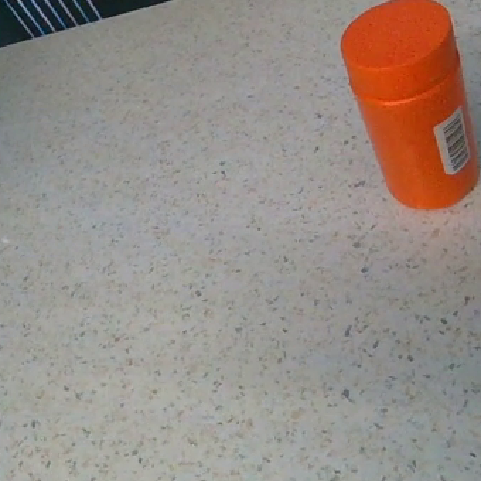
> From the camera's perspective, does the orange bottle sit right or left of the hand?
Right.
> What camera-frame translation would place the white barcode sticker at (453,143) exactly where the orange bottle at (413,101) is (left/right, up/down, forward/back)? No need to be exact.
0.03 m to the left / 0.02 m up / 0.02 m back.
